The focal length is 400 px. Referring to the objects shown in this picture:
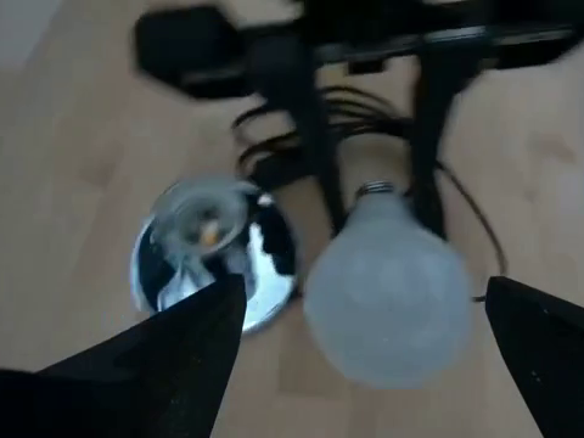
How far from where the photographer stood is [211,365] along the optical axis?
0.281 ft

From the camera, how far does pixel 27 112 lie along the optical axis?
28.6cm

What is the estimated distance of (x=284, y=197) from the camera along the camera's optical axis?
275 mm

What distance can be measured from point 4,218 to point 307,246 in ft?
0.61

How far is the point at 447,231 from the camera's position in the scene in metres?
0.27

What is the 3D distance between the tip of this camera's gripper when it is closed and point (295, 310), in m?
0.14

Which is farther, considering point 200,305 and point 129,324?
point 129,324

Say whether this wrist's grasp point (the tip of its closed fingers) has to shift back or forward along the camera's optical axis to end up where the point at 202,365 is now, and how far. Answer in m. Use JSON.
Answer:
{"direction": "back", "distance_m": 0.026}

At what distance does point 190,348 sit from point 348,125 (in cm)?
25.1

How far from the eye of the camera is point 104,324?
0.23m

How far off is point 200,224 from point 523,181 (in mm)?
250

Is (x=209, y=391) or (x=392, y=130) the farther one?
(x=392, y=130)

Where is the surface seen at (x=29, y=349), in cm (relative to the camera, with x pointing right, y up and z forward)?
(-14.3, -7.2, 22.7)

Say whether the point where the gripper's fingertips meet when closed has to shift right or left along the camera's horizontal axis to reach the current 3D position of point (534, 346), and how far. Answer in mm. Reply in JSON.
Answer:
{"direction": "right", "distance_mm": 32}

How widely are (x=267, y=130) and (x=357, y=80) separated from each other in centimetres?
9.1

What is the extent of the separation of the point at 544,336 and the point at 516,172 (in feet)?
0.87

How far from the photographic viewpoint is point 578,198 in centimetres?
29.4

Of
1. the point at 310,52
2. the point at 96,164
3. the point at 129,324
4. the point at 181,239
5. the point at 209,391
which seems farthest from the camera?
the point at 96,164

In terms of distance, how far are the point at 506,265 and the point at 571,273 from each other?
0.167 feet

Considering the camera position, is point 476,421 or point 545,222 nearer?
point 476,421

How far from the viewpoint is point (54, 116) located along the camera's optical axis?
0.29m

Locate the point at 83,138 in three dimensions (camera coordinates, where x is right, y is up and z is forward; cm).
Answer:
(-14.2, 5.5, 28.1)

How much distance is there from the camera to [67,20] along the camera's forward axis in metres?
0.32

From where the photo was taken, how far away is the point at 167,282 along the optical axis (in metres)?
0.23

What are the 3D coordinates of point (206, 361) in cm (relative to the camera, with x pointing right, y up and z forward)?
(-1.8, -3.0, 8.3)

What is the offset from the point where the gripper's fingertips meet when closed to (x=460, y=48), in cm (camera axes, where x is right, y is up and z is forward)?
(4.5, 8.6, 4.0)

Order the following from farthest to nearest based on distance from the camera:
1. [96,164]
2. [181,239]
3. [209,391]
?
[96,164] > [181,239] > [209,391]
